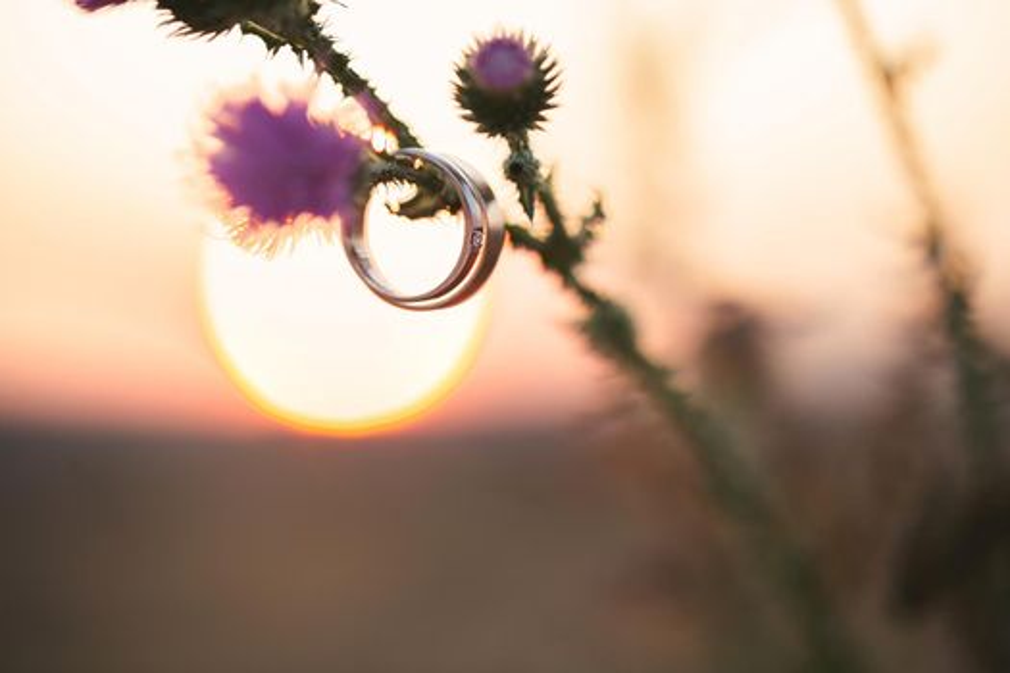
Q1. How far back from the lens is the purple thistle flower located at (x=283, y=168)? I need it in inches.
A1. ~8.9 in

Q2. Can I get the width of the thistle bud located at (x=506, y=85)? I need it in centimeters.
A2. ~1.5 cm

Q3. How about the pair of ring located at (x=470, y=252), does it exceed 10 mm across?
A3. yes

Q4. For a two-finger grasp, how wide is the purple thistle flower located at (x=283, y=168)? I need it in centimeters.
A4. ~2.0 cm

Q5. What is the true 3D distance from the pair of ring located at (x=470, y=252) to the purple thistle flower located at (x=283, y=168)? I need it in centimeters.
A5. ~2.8 cm

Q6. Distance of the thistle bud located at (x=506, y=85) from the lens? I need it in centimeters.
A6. ~25.2 cm

